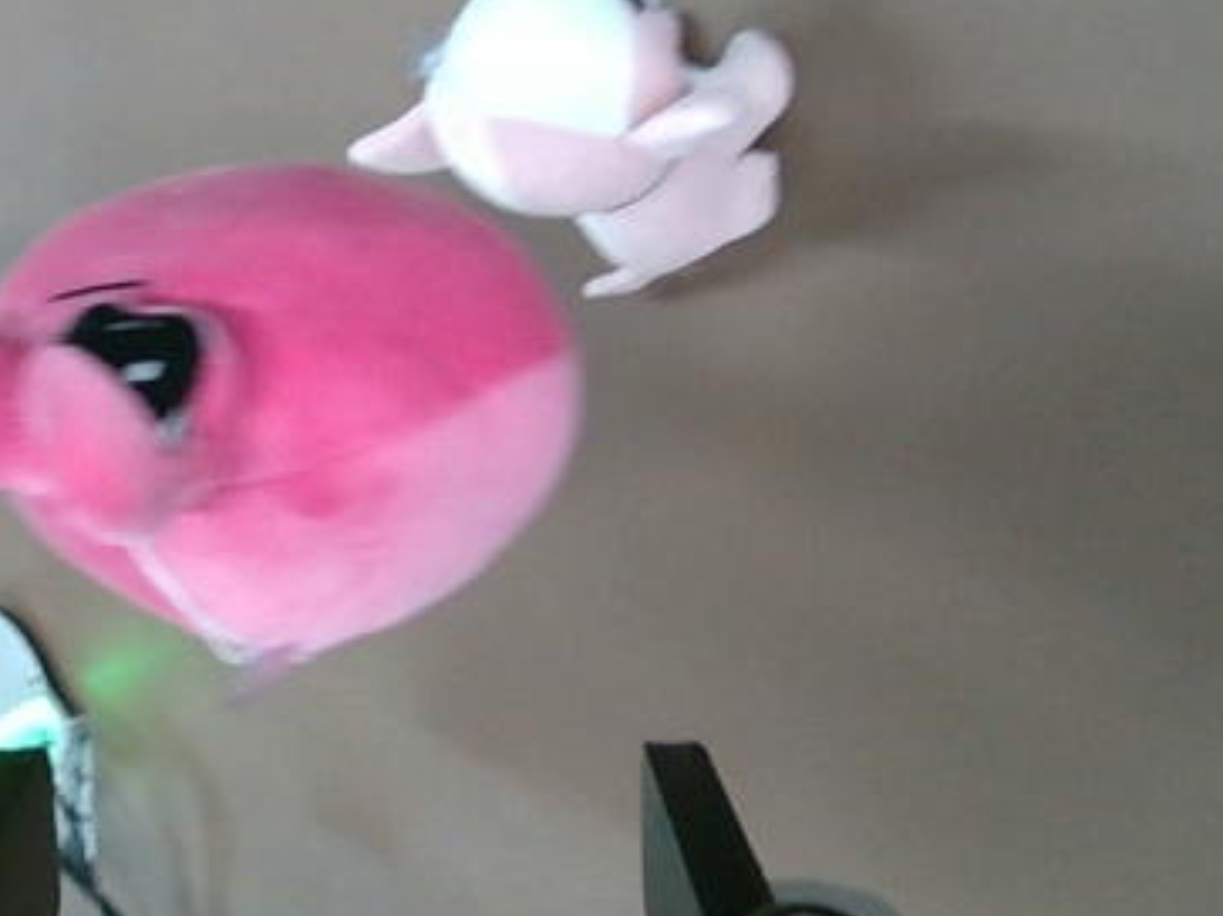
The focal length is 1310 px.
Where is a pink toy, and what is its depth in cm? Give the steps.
Location: (392, 429)
Edges: (125, 599), (266, 167)
Size in the image = sqrt((266 - 125)**2 + (599 - 167)**2) = 454 px
True size ~ 14.5 cm
Depth = focal length * true size / size in the image = 1310 * 14.5 / 454 = 41.8 cm
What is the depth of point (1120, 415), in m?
0.55
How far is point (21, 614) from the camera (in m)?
1.10
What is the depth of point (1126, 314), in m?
0.54
